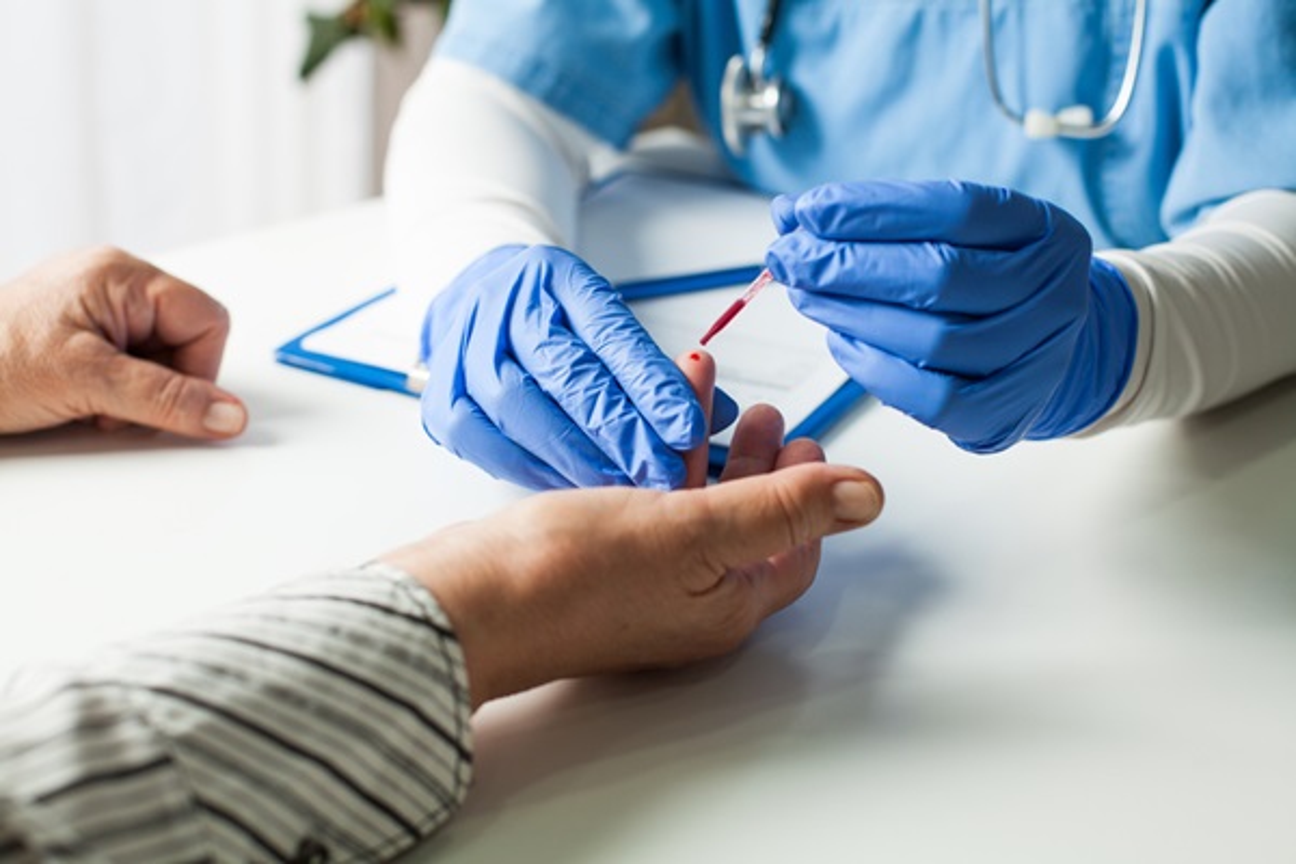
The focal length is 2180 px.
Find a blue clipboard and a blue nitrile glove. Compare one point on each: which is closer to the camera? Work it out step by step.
Blue clipboard: at (629, 292), depth ≈ 111.6 cm
Blue nitrile glove: at (962, 303), depth ≈ 85.2 cm
Comparison: 85.2 < 111.6
Closer to the camera: blue nitrile glove
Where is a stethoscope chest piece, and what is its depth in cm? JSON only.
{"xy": [752, 102], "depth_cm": 121.4}
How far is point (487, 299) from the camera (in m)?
0.96
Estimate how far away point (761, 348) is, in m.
1.05
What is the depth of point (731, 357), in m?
1.04
